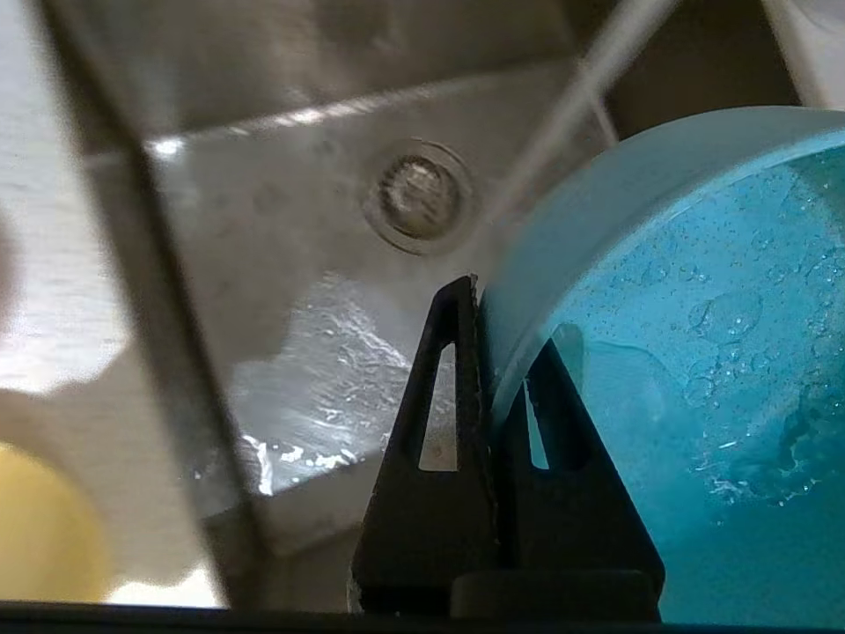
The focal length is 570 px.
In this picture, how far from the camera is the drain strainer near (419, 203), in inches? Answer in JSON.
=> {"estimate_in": 22.6}
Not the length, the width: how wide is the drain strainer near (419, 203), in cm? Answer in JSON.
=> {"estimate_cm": 10.7}
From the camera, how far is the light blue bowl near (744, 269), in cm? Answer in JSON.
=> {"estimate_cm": 14.8}
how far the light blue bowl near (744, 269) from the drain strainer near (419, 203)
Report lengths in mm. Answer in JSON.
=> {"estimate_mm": 447}
